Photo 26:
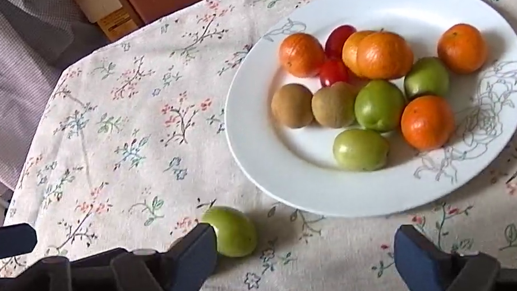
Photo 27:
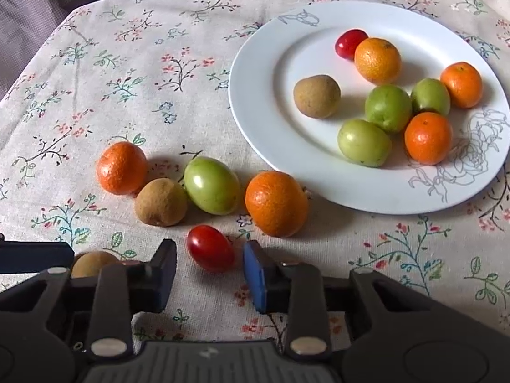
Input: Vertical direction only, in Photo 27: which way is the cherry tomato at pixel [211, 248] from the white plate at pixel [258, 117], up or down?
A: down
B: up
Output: A: down
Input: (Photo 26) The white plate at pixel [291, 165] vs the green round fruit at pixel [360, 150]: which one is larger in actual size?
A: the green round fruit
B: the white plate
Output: B: the white plate
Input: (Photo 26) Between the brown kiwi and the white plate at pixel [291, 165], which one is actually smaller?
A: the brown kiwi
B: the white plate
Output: A: the brown kiwi
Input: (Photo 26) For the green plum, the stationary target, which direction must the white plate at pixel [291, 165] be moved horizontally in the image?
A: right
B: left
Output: A: right
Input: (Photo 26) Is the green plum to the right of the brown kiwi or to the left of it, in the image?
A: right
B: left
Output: A: right
